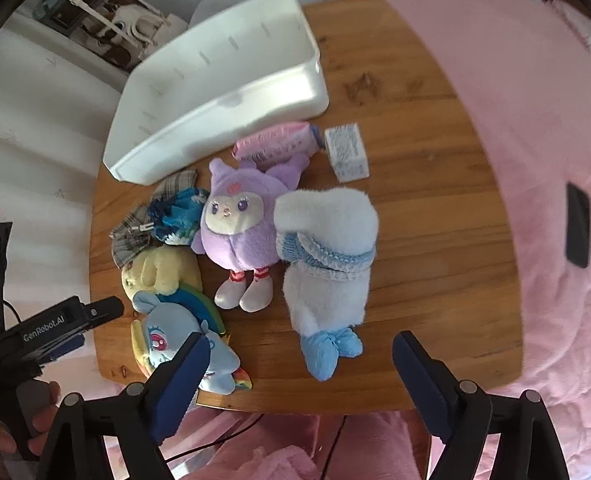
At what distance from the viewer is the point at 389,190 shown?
0.802 feet

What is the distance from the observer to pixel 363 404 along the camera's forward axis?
0.662 ft

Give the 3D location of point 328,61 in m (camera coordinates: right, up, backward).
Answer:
(0.041, 0.236, -0.271)

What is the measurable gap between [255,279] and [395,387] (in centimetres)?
17.1

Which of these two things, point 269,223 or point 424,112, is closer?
point 269,223

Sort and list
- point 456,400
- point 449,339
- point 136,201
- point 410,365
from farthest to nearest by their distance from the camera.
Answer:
point 136,201 → point 449,339 → point 410,365 → point 456,400

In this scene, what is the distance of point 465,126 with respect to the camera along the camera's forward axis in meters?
0.238

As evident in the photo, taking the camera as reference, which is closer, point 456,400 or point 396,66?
point 456,400

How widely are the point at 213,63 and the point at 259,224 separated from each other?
1.160 feet

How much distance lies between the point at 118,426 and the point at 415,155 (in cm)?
31.3

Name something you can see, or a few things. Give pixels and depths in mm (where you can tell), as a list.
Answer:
- white bin (219, 92)
- white plush (327, 257): 170 mm

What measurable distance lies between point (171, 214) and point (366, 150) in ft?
0.706

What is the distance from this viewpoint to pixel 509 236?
7.50 inches

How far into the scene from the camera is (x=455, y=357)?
0.184 metres

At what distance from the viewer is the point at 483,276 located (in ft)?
0.639

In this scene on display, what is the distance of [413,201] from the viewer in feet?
0.779

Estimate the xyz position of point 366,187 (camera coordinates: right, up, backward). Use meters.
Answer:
(0.072, 0.054, -0.246)

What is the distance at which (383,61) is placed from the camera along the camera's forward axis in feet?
0.896
